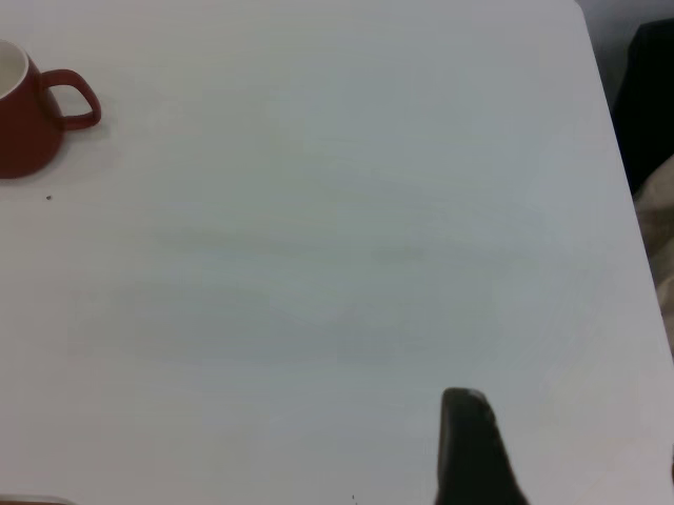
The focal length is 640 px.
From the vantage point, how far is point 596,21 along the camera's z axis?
2.864 ft

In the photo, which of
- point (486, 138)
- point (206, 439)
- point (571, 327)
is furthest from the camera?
point (486, 138)

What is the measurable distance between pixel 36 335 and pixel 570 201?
449mm

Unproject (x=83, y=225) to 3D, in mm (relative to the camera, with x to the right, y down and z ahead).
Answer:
(-201, -26, 524)

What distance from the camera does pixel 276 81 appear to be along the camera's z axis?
609 mm

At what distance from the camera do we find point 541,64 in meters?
0.640

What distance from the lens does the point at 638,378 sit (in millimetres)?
491

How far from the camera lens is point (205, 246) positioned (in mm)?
522

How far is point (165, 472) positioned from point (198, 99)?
0.330 m

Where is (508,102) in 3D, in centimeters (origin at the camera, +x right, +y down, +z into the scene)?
(16.8, -14.8, 61.3)

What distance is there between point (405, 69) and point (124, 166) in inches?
11.05

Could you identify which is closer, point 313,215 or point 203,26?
point 313,215

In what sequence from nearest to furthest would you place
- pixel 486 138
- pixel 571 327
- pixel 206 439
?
1. pixel 206 439
2. pixel 571 327
3. pixel 486 138

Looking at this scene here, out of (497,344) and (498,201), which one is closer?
(497,344)

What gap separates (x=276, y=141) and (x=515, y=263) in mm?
234

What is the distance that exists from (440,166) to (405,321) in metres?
0.155

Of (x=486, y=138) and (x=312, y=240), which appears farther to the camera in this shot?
(x=486, y=138)

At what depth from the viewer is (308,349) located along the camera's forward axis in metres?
0.485

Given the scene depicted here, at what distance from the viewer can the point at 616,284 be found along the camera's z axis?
1.735 feet

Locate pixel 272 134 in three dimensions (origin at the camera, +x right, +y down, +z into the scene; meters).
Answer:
(-0.053, -0.112, 0.579)

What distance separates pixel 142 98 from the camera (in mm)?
589

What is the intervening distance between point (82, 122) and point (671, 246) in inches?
24.86

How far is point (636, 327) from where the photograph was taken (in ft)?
1.676
